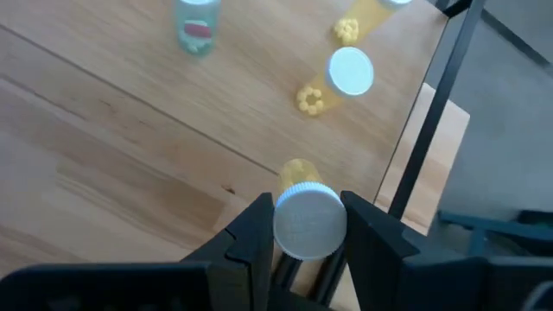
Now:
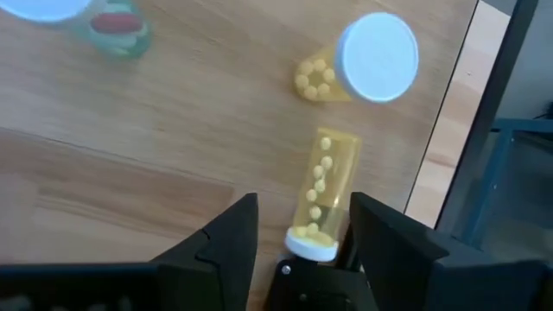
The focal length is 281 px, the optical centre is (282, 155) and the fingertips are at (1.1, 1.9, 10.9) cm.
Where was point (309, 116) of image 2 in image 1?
[304, 122]
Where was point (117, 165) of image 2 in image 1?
[133, 161]
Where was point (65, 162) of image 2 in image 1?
[89, 149]
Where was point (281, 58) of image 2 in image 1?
[292, 77]
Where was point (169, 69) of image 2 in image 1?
[219, 68]
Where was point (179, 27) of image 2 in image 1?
[232, 44]
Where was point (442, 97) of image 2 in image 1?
[401, 130]
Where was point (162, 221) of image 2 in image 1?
[158, 221]
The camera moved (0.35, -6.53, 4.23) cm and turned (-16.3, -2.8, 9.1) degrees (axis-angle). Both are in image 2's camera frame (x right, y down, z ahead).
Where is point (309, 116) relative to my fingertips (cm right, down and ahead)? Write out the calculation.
Match in image 1: (304, 122)
Lens distortion: small
Corrected for the turn = (304, 122) rotated by (16.3, 2.8, -9.1) degrees = (308, 31)
Parallax in y = 31 − 116 = -85 px
Pixels from centre = 31 − 155 = -124 px
Depth = (focal length × move down − pixels from centre × move ahead) ÷ parallax = (281 × (-6.53) − (-124) × 4.23) ÷ (-85) = (-1834.93 − (-524.52)) ÷ (-85) = -1310.41 ÷ (-85) = 15.4 cm
Right of the camera = (x − centre x) × depth ÷ focal length = (309 − 282) × 15.4 ÷ 281 = 1.5 cm
Down from the camera = (y − centre y) × depth ÷ focal length = (116 − 155) × 15.4 ÷ 281 = -2.1 cm
From the fingertips = (right, down, depth) − fingertips = (1.5, -2.1, 15.4) − (1.1, 1.9, 10.9) = (0.4, -4.0, 4.5) cm
Would closing now pinch that exact spot? no
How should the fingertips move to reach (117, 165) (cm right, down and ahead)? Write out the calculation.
Match in image 1: (133, 161)
Lens distortion: small
Corrected for the turn = (133, 161) rotated by (16.3, 2.8, -9.1) degrees = (143, 103)
Parallax in y = 103 − 165 = -62 px
Pixels from centre = 103 − 155 = -52 px
Depth = (focal length × move down − pixels from centre × move ahead) ÷ parallax = (281 × (-6.53) − (-52) × 4.23) ÷ (-62) = (-1834.93 − (-219.96)) ÷ (-62) = -1614.97 ÷ (-62) = 26.0 cm
Right of the camera = (x − centre x) × depth ÷ focal length = (117 − 282) × 26.0 ÷ 281 = -15.3 cm
Down from the camera = (y − centre y) × depth ÷ focal length = (165 − 155) × 26.0 ÷ 281 = 0.9 cm
From the fingertips = (right, down, depth) − fingertips = (-15.3, 0.9, 26.0) − (1.1, 1.9, 10.9) = (-16.4, -1.0, 15.1) cm
Would closing now pinch that exact spot? no
